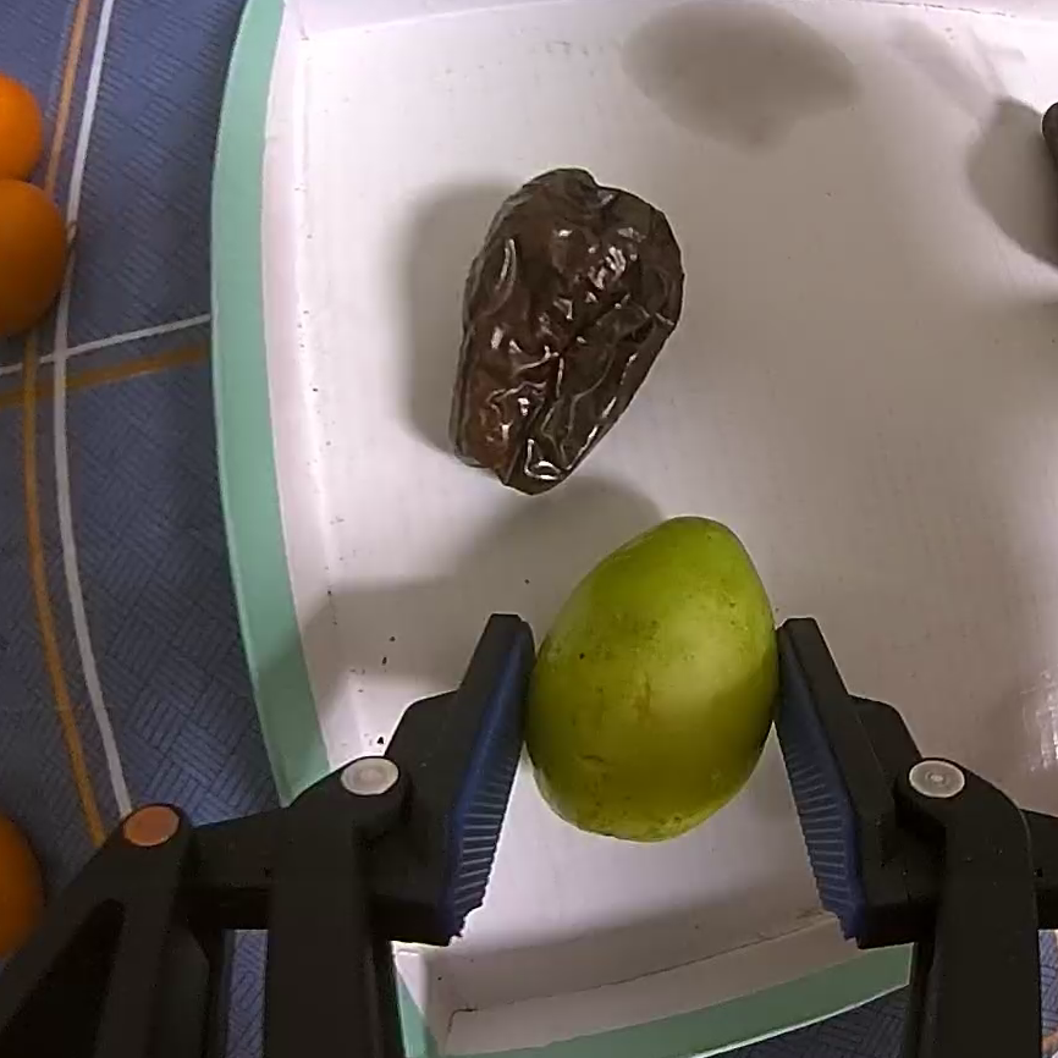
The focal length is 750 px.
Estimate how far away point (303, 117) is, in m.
0.149
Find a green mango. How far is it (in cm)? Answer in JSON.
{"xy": [654, 683], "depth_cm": 9.7}
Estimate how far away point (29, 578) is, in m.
0.119
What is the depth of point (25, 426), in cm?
12.6
